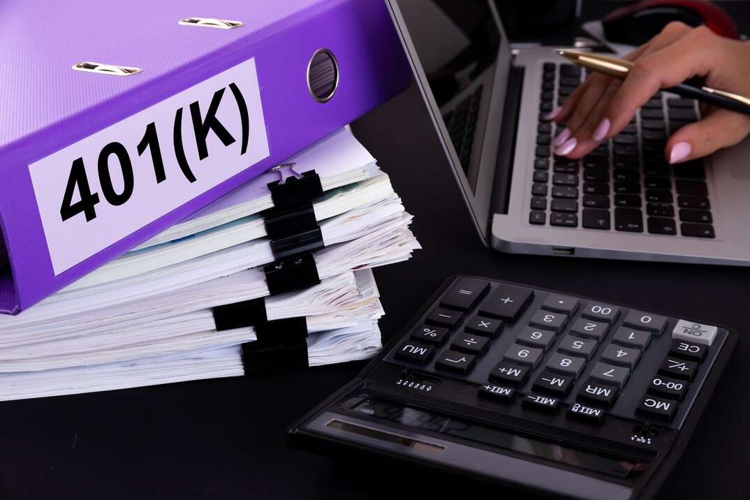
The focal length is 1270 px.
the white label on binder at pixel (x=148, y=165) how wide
51 millimetres
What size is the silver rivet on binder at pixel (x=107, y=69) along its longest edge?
35 millimetres
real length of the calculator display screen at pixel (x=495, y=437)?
141 millimetres
